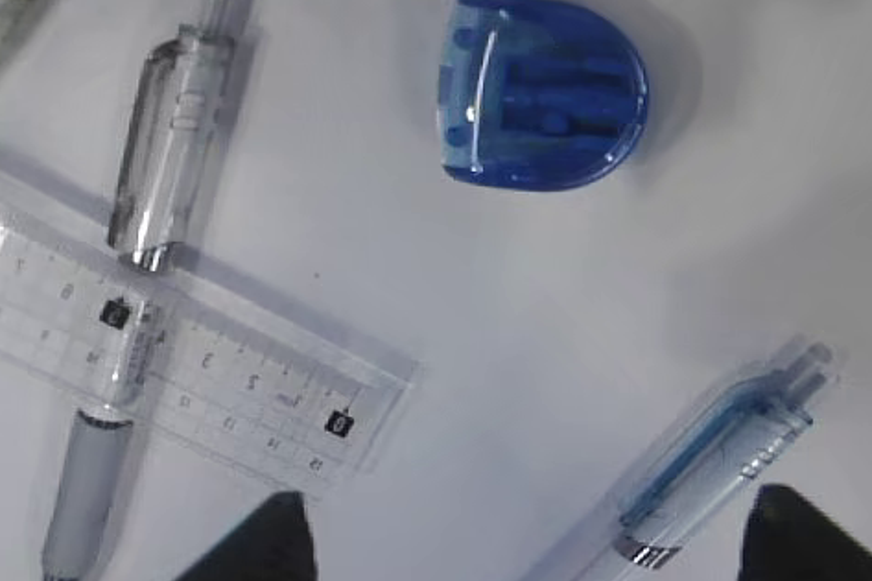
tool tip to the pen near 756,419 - 3.9 in
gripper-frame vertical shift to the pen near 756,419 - 1.3 in down
